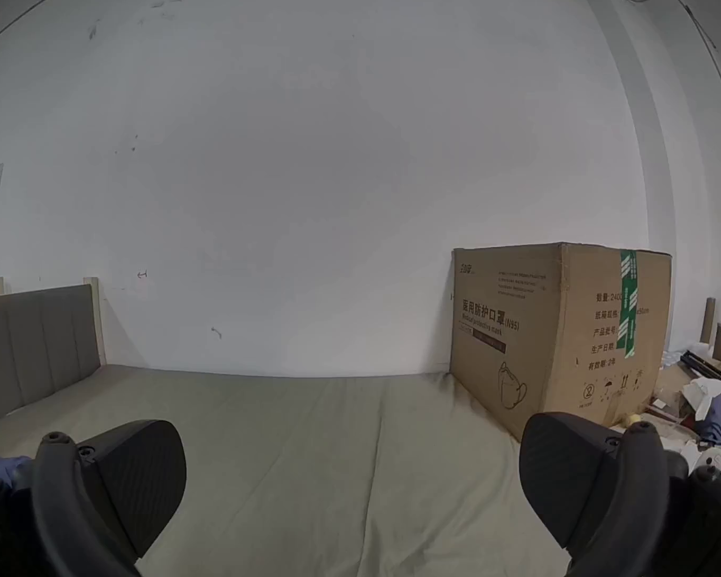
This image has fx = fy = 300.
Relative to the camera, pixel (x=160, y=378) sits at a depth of 37.4in.
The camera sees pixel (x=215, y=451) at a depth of 23.2in.
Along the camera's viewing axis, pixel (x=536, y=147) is 44.8in out.
